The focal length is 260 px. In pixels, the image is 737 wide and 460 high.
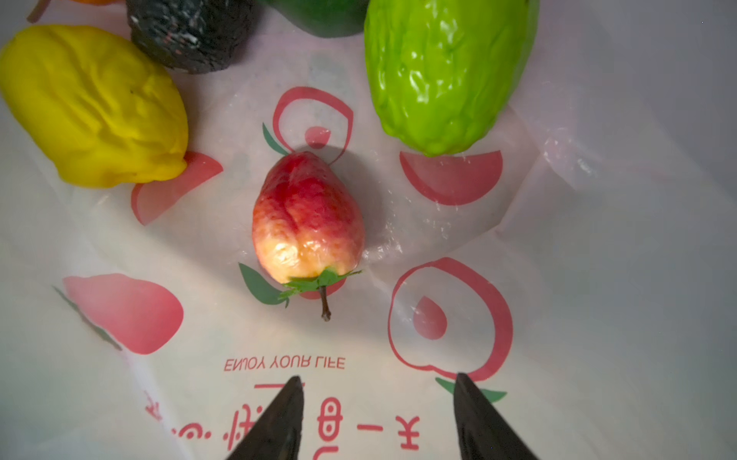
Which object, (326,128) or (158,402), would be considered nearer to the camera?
(326,128)

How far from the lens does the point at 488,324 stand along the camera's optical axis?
0.17 m

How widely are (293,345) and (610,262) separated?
0.21 metres

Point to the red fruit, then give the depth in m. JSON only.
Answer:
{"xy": [307, 217], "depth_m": 0.127}

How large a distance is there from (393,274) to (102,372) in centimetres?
23.1

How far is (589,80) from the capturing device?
0.15 m

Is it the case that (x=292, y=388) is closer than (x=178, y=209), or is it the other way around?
(x=292, y=388)

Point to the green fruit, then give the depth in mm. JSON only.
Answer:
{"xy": [446, 76], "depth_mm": 95}

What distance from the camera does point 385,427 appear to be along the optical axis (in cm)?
17.6

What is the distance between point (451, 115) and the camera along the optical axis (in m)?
0.10

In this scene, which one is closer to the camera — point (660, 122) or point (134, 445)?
point (660, 122)

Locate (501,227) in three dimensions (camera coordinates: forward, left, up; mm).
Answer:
(161, -82, 5)

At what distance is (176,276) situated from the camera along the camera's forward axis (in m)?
0.18

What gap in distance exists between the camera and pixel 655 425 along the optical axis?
0.545 feet

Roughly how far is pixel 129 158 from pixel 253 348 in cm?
12.7

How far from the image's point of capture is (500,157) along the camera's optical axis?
0.16 meters

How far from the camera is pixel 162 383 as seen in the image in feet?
0.62

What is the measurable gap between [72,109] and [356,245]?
137 mm

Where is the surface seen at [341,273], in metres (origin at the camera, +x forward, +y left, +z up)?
(0.136, 0.015, -0.018)
